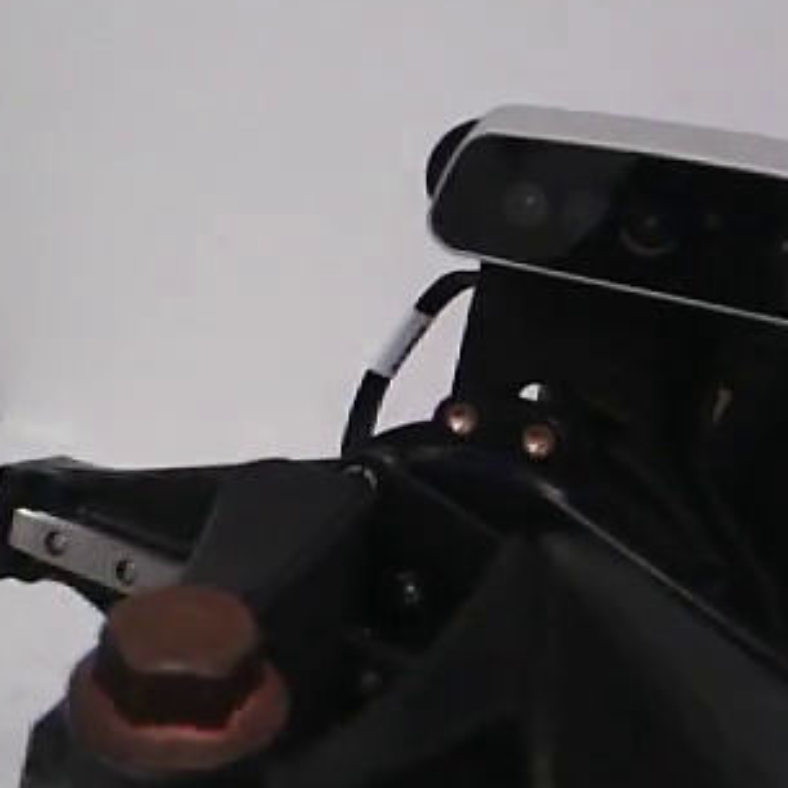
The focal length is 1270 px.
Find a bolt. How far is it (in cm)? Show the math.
Location: (176, 662)
Edges: (97, 652), (262, 660)
Span in pixels = sqrt((262 - 97)^2 + (660 - 652)^2) = 165 px
Physical span: about 1.7 cm
Distance = focal length * physical span / span in pixels = 1270 * 1.7 / 165 = 13.1 cm
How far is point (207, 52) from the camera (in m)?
0.774
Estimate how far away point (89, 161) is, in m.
0.836
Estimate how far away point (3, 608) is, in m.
0.704
